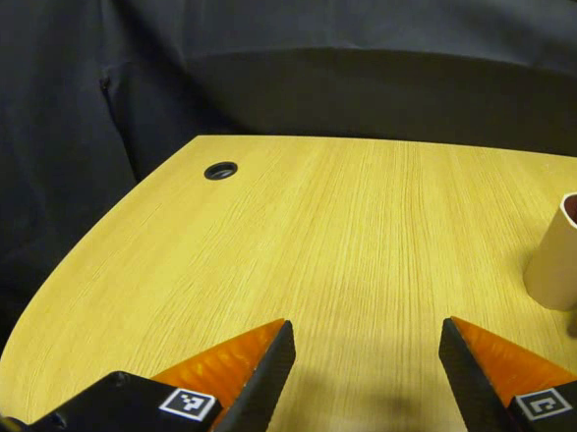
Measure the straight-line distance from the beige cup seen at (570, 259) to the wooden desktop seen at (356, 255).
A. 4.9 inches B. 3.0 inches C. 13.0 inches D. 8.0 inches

D. 8.0 inches

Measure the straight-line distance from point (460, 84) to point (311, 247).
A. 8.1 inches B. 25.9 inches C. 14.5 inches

C. 14.5 inches

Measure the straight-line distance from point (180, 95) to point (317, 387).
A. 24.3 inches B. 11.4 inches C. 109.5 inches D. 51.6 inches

A. 24.3 inches

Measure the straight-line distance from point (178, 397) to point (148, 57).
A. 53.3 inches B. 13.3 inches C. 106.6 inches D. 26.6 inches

D. 26.6 inches

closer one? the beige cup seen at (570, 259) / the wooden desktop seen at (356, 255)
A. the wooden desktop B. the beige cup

B. the beige cup

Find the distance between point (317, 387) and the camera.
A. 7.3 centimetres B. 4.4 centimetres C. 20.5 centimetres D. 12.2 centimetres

C. 20.5 centimetres

